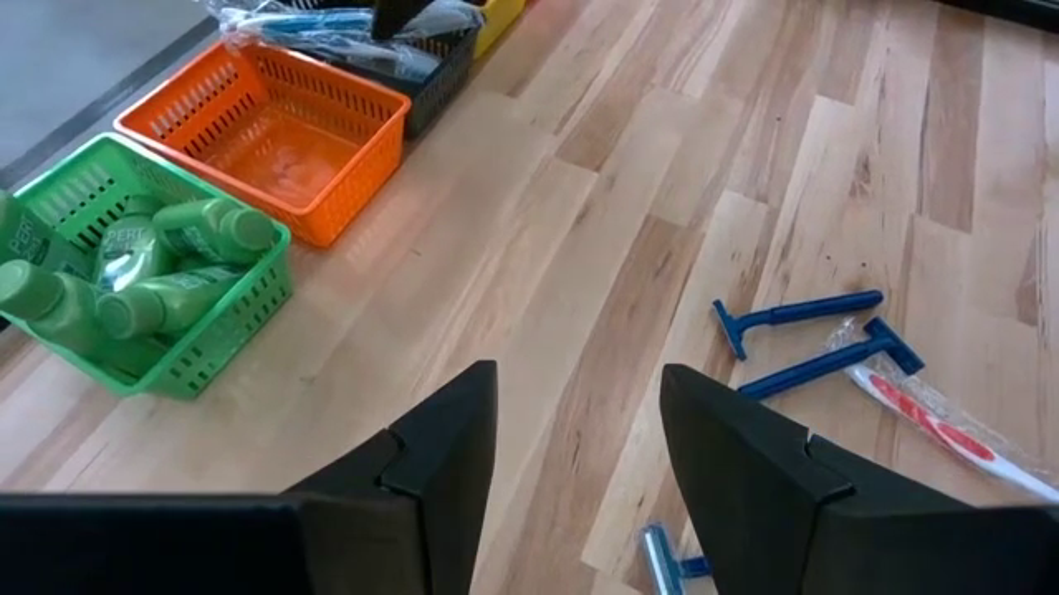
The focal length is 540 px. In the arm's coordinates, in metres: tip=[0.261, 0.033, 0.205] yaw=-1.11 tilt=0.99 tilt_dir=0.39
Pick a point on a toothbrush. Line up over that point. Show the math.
Toothbrush: at (899, 402)
Spot straight below the gripper: (515, 574)
Offset right in the image ≈ 0.226 m
Offset up in the image ≈ 0.090 m
Image right, in the arm's axes = (cos(yaw), sin(yaw)) = (cos(-1.11), sin(-1.11)) = (0.445, -0.896)
Image up, in the arm's axes = (-sin(yaw), cos(yaw)) = (0.896, 0.445)
Move = offset right * image right + offset up * image up = 0.226 * (0.445, -0.896) + 0.090 * (0.896, 0.445) = (0.181, -0.162) m
Goal = tip + move = (0.261, 0.033) + (0.181, -0.162) = (0.442, -0.129) m
Length of the move = sqrt(0.181^2 + (-0.162)^2) = 0.243 m
Already lined up (within 0.02 m)? 0.243 >= 0.02, so no
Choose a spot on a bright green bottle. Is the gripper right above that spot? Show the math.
Bright green bottle: at (162, 304)
Spot straight below the gripper: (515, 574)
Offset right in the image ≈ -0.177 m
Offset up in the image ≈ 0.101 m
Image right, in the arm's axes = (cos(yaw), sin(yaw)) = (cos(-1.11), sin(-1.11)) = (0.445, -0.896)
Image up, in the arm's axes = (-sin(yaw), cos(yaw)) = (0.896, 0.445)
Move = offset right * image right + offset up * image up = -0.177 * (0.445, -0.896) + 0.101 * (0.896, 0.445) = (0.012, 0.204) m
Goal = tip + move = (0.261, 0.033) + (0.012, 0.204) = (0.273, 0.237) m
Length of the move = sqrt(0.012^2 + 0.204^2) = 0.204 m
Lined up (within 0.02 m)? 0.204 >= 0.02, so no
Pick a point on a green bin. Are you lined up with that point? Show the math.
Green bin: at (111, 171)
Spot straight below the gripper: (515, 574)
Offset right in the image ≈ -0.261 m
Offset up in the image ≈ 0.214 m
Image right, in the arm's axes = (cos(yaw), sin(yaw)) = (cos(-1.11), sin(-1.11)) = (0.445, -0.896)
Image up, in the arm's axes = (-sin(yaw), cos(yaw)) = (0.896, 0.445)
Move = offset right * image right + offset up * image up = -0.261 * (0.445, -0.896) + 0.214 * (0.896, 0.445) = (0.076, 0.329) m
Goal = tip + move = (0.261, 0.033) + (0.076, 0.329) = (0.337, 0.362) m
Length of the move = sqrt(0.076^2 + 0.329^2) = 0.338 m
Lined up (within 0.02 m)? 0.338 >= 0.02, so no
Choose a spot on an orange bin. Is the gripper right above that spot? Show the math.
Orange bin: at (267, 121)
Spot straight below the gripper: (515, 574)
Offset right in the image ≈ -0.199 m
Offset up in the image ≈ 0.306 m
Image right, in the arm's axes = (cos(yaw), sin(yaw)) = (cos(-1.11), sin(-1.11)) = (0.445, -0.896)
Image up, in the arm's axes = (-sin(yaw), cos(yaw)) = (0.896, 0.445)
Move = offset right * image right + offset up * image up = -0.199 * (0.445, -0.896) + 0.306 * (0.896, 0.445) = (0.186, 0.314) m
Goal = tip + move = (0.261, 0.033) + (0.186, 0.314) = (0.447, 0.347) m
Length of the move = sqrt(0.186^2 + 0.314^2) = 0.365 m
Lined up (within 0.02 m)? 0.365 >= 0.02, so no
